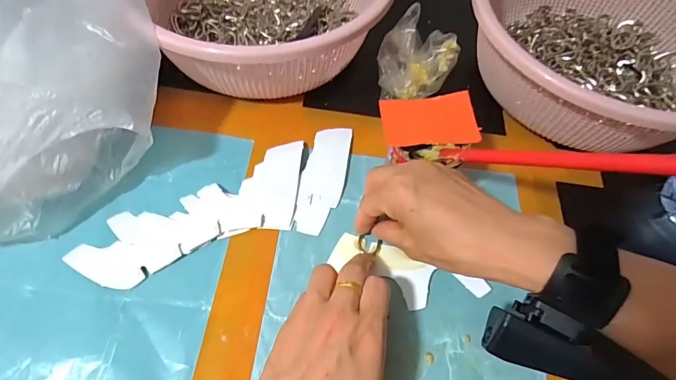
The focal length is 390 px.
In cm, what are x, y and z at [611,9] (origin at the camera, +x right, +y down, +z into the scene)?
(34.9, -23.0, 50.2)

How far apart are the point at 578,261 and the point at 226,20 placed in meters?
0.439

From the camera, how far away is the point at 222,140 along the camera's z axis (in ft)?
1.328

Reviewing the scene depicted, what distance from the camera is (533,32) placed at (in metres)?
0.468

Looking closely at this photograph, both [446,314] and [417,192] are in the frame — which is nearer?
[417,192]

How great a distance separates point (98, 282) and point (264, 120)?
217 mm

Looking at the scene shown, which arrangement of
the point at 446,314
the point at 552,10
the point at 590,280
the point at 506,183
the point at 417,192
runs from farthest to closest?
the point at 552,10
the point at 506,183
the point at 446,314
the point at 417,192
the point at 590,280

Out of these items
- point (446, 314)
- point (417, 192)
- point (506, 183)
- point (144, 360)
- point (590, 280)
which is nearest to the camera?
point (590, 280)

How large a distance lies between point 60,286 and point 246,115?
23.1 cm

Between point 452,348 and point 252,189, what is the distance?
0.720 ft

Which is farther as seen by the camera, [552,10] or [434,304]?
[552,10]

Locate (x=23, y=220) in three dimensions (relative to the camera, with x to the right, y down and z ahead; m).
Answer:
(-0.249, 0.024, 0.312)

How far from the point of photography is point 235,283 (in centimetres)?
32.7

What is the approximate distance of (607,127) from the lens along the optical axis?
401 millimetres

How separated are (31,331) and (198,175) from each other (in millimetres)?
174

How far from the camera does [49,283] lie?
31.3cm

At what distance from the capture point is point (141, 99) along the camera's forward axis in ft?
1.047

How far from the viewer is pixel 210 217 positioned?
1.157 ft

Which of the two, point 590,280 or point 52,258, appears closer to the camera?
point 590,280

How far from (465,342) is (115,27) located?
374 millimetres

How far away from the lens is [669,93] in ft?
1.405

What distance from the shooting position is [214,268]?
1.090 ft

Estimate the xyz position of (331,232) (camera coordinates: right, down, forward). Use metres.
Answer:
(-0.006, 0.039, 0.356)
